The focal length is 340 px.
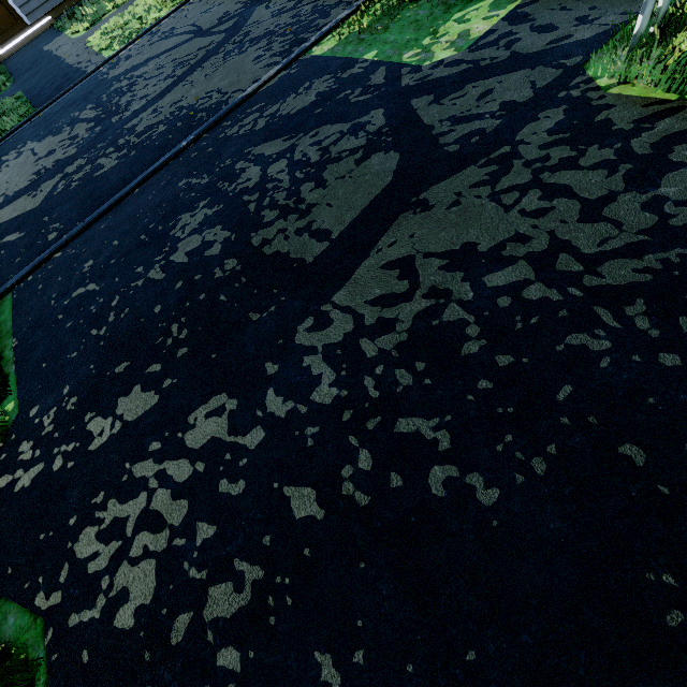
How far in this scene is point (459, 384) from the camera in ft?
6.35

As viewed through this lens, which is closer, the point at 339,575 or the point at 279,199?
the point at 339,575

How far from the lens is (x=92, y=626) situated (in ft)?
6.51

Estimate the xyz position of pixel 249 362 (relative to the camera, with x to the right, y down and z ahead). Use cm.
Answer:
(-70, 14, 257)

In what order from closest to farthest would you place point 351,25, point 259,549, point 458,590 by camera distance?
point 458,590 < point 259,549 < point 351,25

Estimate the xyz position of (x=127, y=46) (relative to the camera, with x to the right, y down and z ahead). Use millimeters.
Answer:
(-5672, -7783, 9008)

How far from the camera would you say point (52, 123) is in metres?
7.80

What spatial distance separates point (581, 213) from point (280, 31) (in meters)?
6.44

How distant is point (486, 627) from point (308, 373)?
1.57 m

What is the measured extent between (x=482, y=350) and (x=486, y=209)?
3.82 feet

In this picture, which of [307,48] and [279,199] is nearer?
[279,199]

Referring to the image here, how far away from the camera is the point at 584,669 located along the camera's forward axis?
126 cm

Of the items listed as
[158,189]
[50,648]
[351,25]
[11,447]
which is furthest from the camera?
[351,25]

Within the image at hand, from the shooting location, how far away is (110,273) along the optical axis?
3.87 metres

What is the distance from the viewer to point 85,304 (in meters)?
3.72

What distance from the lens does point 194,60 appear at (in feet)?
21.9

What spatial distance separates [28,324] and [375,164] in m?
4.23

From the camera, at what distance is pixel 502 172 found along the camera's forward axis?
104 inches

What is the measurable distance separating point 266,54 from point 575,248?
6130 mm

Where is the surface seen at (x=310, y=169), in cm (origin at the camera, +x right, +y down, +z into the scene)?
(-33, -178, 351)

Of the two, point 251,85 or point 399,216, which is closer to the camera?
point 399,216

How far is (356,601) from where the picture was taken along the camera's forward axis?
5.24ft

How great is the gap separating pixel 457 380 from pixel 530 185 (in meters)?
1.61
